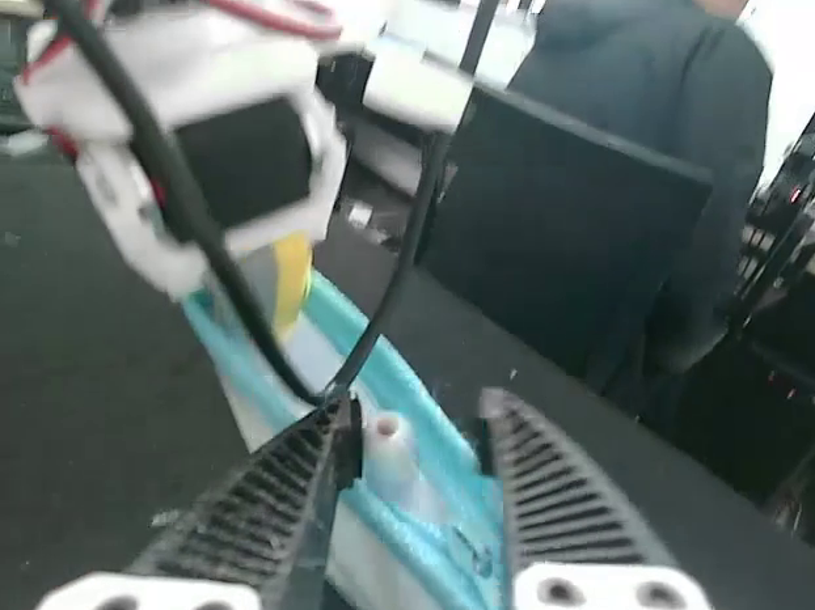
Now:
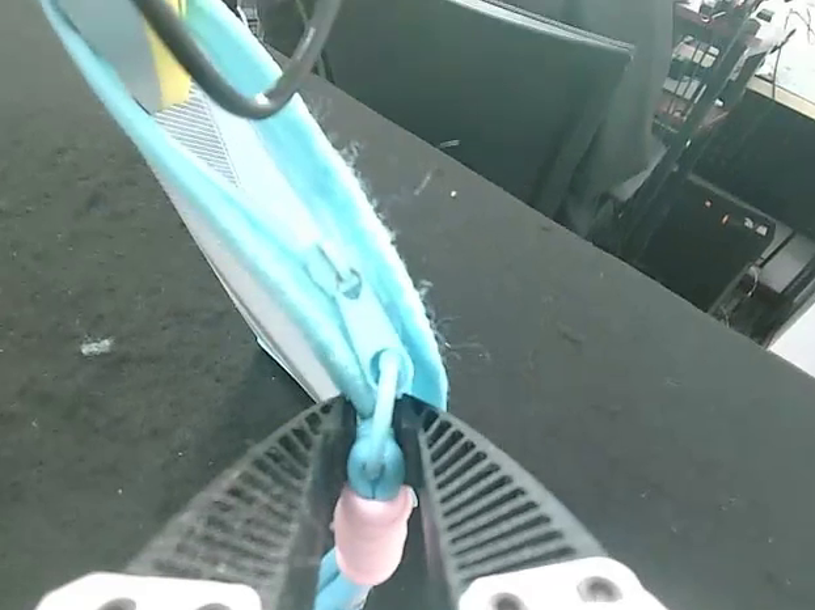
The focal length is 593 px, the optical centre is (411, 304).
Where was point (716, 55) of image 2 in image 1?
[773, 239]
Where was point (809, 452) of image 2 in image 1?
out of view
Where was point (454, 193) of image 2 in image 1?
[514, 371]
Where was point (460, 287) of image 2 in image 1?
hidden
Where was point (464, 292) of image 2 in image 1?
hidden
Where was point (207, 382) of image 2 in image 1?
hidden
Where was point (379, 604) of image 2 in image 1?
out of view
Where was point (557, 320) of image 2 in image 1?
hidden
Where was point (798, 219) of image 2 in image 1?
out of view
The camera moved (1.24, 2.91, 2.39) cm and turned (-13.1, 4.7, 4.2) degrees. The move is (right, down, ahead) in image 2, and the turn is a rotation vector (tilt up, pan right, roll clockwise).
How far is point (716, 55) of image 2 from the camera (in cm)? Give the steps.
Match in image 1: (773, 239)
Lens distortion: small
Without the rotation = (773, 239) rotated by (13.1, -4.7, -4.2) degrees = (717, 77)
Shift in y = 77 - 55 = 22 px
Pixels from centre = 77 - 304 = -227 px
Depth = (focal length * move down - pixels from centre * move ahead) / shift = (593 * 2.91 - (-227) * 2.39) / 22 = (1725.63 - (-542.53)) / 22 = 2268.16 / 22 = 103.1 cm
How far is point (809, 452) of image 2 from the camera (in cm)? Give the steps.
Match in image 1: out of view, so can't triangulate
Estimated depth: about 35.1 cm
